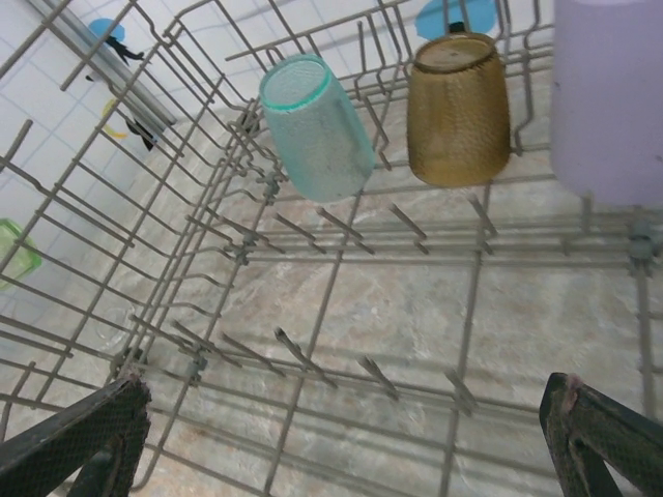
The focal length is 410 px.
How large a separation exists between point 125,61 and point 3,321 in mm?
519

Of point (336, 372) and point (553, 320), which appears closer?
point (553, 320)

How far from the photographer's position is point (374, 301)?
0.33 metres

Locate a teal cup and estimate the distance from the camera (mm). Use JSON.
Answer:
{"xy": [316, 128], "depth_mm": 287}

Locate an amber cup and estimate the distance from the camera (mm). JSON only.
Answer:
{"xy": [458, 109], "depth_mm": 244}

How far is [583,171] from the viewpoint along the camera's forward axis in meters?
0.23

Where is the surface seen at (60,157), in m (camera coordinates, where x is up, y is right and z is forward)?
(0.147, -0.444, 0.648)

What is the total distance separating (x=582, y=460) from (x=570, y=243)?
0.770 ft

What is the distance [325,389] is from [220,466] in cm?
10.4

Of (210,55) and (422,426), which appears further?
(210,55)

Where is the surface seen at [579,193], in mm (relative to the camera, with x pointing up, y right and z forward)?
(35, 152, 250)

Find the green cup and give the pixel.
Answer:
(16, 254)

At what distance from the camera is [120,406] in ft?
0.28

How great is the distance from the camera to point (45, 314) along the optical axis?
580 millimetres

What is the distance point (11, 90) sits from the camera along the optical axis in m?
0.59

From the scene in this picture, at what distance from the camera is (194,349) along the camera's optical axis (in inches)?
14.91

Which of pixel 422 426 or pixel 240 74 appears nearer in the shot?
pixel 422 426

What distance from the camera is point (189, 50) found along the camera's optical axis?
617 millimetres

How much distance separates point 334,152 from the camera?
307 mm

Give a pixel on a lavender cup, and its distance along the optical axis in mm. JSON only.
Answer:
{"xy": [606, 98], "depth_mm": 184}

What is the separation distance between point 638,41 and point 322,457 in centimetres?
28.9
